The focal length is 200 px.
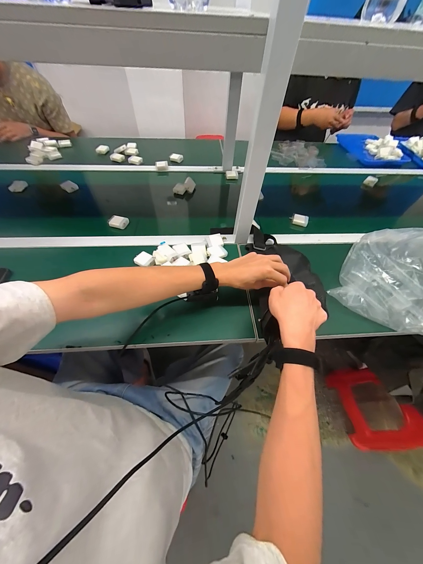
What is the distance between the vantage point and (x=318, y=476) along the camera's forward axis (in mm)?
218

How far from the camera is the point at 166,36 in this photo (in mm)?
315

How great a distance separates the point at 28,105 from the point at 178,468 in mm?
1689

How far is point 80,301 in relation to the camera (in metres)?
0.302

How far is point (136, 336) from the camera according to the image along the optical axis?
0.434 m

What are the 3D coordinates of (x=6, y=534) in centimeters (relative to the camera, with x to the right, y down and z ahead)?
(-15.0, 18.5, 14.7)

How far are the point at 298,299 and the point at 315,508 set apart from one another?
246 mm

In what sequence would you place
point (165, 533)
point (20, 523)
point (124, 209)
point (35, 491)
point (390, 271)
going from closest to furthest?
point (20, 523) < point (35, 491) < point (165, 533) < point (390, 271) < point (124, 209)

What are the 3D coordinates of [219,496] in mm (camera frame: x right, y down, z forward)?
(33, 883, 828)

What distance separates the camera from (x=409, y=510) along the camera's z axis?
842 mm

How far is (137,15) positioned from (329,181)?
954 mm

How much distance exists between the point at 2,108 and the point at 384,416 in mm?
2488

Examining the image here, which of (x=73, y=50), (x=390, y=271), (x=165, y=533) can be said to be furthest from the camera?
(x=390, y=271)

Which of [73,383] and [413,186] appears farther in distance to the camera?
[413,186]

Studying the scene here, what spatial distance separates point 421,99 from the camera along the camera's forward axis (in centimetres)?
111.1

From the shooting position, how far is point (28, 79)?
978 millimetres

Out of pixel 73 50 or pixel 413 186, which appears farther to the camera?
pixel 413 186

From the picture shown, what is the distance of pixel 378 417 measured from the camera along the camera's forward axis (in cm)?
98.0

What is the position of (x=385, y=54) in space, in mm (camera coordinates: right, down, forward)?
(294, -385, 340)

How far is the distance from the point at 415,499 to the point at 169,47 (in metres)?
1.688

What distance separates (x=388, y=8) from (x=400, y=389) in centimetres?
101.5

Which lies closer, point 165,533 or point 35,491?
point 35,491

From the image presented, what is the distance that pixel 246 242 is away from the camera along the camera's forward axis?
62.0 centimetres
